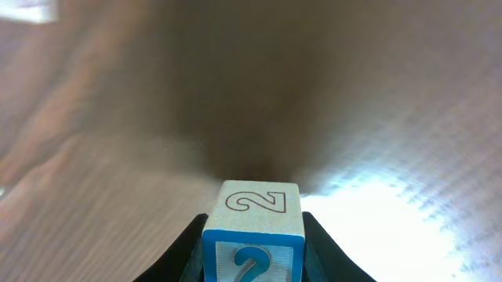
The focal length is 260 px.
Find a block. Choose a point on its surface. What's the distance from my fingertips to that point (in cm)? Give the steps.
Where the fingertips would meet: pixel (248, 233), depth ≈ 9.5 cm
Block: pixel (253, 233), depth ≈ 7.1 cm
Ahead = object depth − fingertip depth = 7.1 − 9.5 = -2.4 cm
Right of the fingertips ≈ 0.2 cm
Down from the fingertips ≈ -0.9 cm
Distance = √(ahead² + right² + down²) = √((-2.4)² + 0.2² + (-0.9)²) = 2.6 cm
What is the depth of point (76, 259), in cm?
15.0
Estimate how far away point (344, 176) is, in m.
0.107
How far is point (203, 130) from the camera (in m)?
0.113
